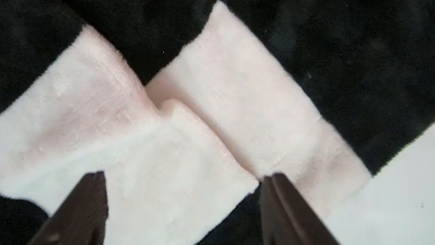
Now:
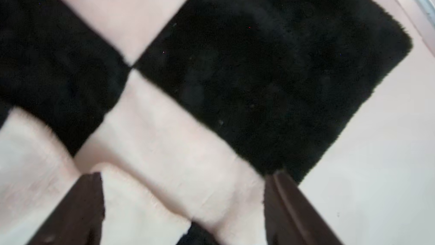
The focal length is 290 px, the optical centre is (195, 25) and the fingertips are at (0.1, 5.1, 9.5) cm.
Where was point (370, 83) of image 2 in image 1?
out of view
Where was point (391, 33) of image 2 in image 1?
out of view
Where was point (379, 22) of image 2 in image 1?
out of view
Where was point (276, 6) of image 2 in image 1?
out of view
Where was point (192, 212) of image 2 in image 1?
[262, 171]
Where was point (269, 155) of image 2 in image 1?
[359, 121]
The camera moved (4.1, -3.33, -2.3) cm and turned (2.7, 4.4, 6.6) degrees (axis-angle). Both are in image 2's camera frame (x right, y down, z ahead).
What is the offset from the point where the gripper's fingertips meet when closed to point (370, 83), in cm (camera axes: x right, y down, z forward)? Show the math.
Match in image 1: out of view, so can't triangulate
Depth ≈ 20.4 cm
Right of the camera ≈ 12.3 cm
Down from the camera ≈ 3.8 cm
From the fingertips = (right, down, depth) - fingertips = (12.3, 3.8, 20.4) - (0.1, 5.1, 9.5) = (12.2, -1.3, 10.9) cm
Between the fingers? no
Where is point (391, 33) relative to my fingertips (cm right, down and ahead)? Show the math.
Match in image 1: out of view, so can't triangulate
Depth ≈ 19.4 cm
Right of the camera = (x - centre x) * depth / focal length = (391 - 195) * 19.4 / 290 = 13.1 cm
Down from the camera = (y - centre y) * depth / focal length = (33 - 25) * 19.4 / 290 = 0.5 cm
From the fingertips = (right, down, depth) - fingertips = (13.1, 0.5, 19.4) - (0.1, 5.1, 9.5) = (13.0, -4.6, 9.9) cm
Between the fingers? no
